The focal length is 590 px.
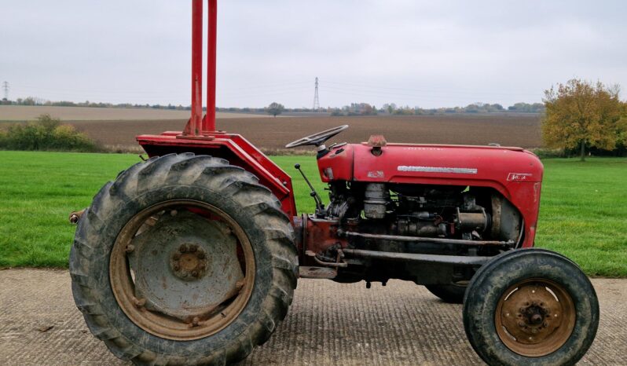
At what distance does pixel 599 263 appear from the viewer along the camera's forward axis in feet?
21.7

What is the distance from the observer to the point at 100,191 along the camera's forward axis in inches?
138

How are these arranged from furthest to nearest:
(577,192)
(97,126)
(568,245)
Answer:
1. (97,126)
2. (577,192)
3. (568,245)

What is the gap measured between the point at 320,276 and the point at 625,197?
1458cm

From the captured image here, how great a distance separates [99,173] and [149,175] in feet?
60.5

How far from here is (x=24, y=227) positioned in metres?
8.07

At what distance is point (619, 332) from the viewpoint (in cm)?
445

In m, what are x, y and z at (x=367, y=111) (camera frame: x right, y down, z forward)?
(6.29, -8.41, 68.75)

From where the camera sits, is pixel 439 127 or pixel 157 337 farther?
pixel 439 127

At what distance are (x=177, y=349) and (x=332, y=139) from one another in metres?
23.8

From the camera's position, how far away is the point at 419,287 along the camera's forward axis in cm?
566

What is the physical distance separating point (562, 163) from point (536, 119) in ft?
97.7

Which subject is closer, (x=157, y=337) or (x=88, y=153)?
(x=157, y=337)

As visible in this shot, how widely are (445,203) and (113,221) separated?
2272 millimetres

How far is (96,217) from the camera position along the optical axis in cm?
344

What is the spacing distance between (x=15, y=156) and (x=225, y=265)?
29572 mm

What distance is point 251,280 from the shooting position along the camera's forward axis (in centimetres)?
357

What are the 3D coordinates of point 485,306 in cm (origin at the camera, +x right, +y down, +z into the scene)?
(106, 76, 360)

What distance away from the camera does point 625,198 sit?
51.3 feet

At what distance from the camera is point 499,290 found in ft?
11.8

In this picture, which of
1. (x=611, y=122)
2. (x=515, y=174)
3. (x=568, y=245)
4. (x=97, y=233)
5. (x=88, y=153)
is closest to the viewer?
(x=97, y=233)

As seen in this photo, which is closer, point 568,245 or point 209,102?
point 209,102

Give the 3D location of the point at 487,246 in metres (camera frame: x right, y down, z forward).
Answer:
(1.27, 0.46, 4.29)
